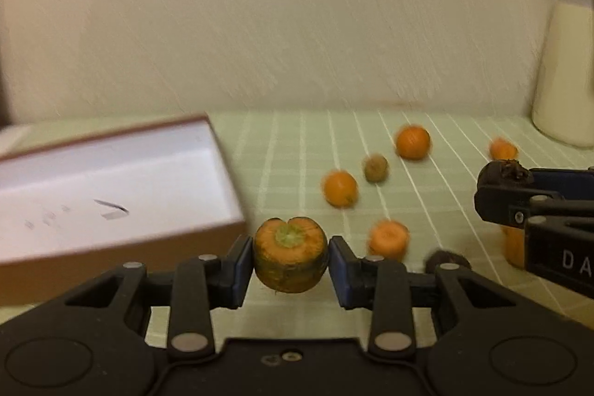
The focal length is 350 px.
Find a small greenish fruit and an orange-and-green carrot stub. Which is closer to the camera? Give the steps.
Small greenish fruit: at (374, 167), depth ≈ 33.4 cm
Orange-and-green carrot stub: at (290, 253), depth ≈ 13.9 cm
Depths: 13.9 < 33.4
Closer to the camera: orange-and-green carrot stub
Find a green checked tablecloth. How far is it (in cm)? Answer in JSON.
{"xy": [292, 144], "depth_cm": 42.1}
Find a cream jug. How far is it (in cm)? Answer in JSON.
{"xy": [576, 61], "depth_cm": 36.0}
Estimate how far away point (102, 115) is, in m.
0.548
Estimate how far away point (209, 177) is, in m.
0.352
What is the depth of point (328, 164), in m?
0.380
